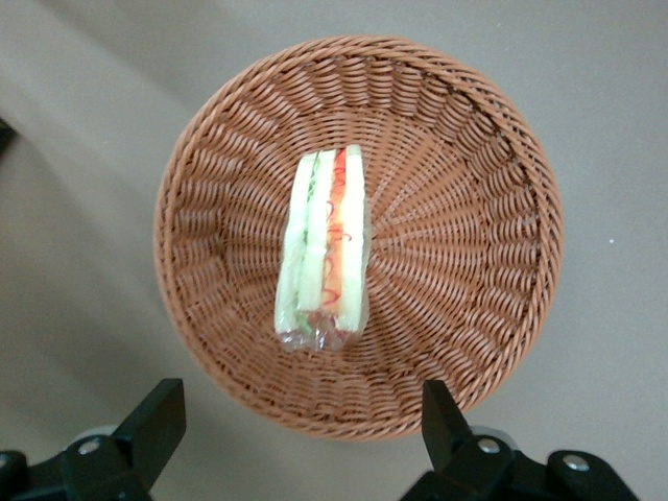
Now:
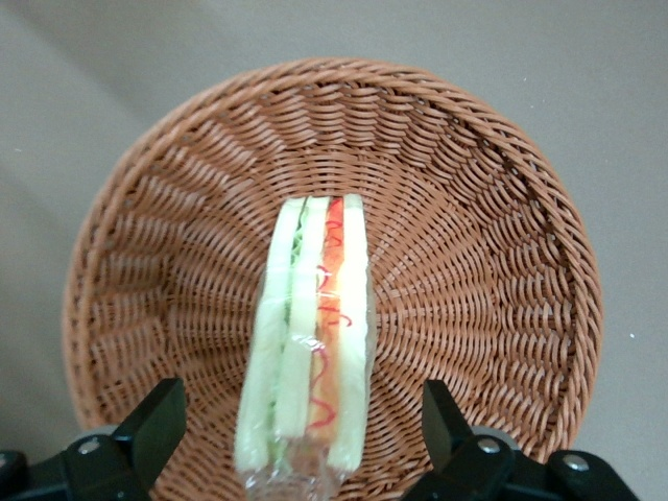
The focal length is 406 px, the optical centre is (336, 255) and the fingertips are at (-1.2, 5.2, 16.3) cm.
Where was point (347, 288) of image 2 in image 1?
[347, 214]
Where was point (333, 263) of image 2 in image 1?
[337, 198]
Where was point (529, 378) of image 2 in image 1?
[511, 279]
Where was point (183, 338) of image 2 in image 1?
[238, 271]
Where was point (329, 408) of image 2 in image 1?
[335, 292]
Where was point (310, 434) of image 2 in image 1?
[323, 309]
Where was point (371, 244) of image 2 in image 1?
[370, 183]
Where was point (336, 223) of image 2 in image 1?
[341, 169]
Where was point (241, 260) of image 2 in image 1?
[275, 206]
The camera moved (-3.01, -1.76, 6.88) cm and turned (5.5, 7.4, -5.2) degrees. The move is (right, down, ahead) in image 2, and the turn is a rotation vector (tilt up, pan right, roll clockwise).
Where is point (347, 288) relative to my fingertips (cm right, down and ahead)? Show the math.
Same point in image 1: (347, 214)
Lens distortion: small
Corrected for the turn = (347, 214) rotated by (-5.5, -7.4, 5.2) degrees = (296, 252)
Shift in x = 296 - 347 = -51 px
Pixels from centre = 296 - 336 = -40 px
Depth = (focal length · move right - pixels from centre · move ahead) / shift = (406 · (-3.01) - (-40) · 6.88) / (-51) = (-1222.06 - (-275.2)) / (-51) = -946.86 / (-51) = 18.6 cm
Right of the camera = (x - centre x) · depth / focal length = (347 - 336) · 18.6 / 406 = 0.5 cm
Down from the camera = (y - centre y) · depth / focal length = (288 - 255) · 18.6 / 406 = 1.5 cm
From the fingertips = (right, down, depth) - fingertips = (0.5, 1.5, 18.6) - (-1.2, 5.2, 16.3) = (1.7, -3.7, 2.3) cm
If I closed now, would that point be between the fingertips? no
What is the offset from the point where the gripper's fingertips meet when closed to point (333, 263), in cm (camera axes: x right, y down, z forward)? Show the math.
Same point in image 1: (337, 198)
Lens distortion: small
Corrected for the turn = (337, 198) rotated by (-5.5, -7.4, 5.2) degrees = (288, 235)
Shift in x = 288 - 333 = -45 px
Pixels from centre = 288 - 336 = -48 px
Depth = (focal length · move right - pixels from centre · move ahead) / shift = (406 · (-3.01) - (-48) · 6.88) / (-45) = (-1222.06 - (-330.24)) / (-45) = -891.82 / (-45) = 19.8 cm
Right of the camera = (x - centre x) · depth / focal length = (333 - 336) · 19.8 / 406 = -0.1 cm
Down from the camera = (y - centre y) · depth / focal length = (263 - 255) · 19.8 / 406 = 0.4 cm
From the fingertips = (right, down, depth) - fingertips = (-0.1, 0.4, 19.8) - (-1.2, 5.2, 16.3) = (1.1, -4.8, 3.5) cm
If I closed now, would that point be between the fingertips? no
